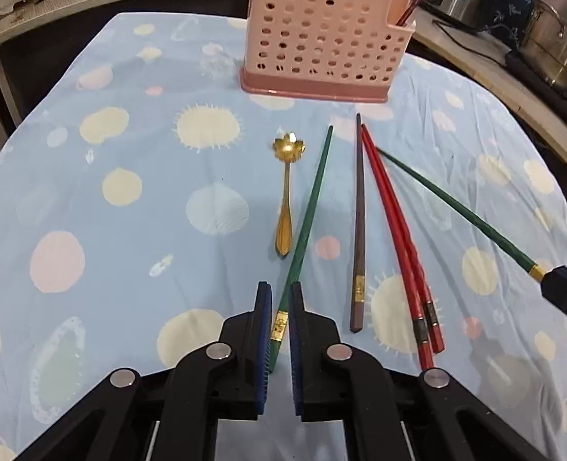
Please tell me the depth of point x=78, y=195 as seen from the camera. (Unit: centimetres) approximately 21.1 centimetres
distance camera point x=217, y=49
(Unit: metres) approximately 0.368 metres
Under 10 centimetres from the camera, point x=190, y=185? no
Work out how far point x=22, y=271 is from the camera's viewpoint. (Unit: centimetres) approximately 16.6 centimetres
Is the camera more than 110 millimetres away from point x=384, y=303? yes
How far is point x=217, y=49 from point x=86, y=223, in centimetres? approximately 29.9 centimetres
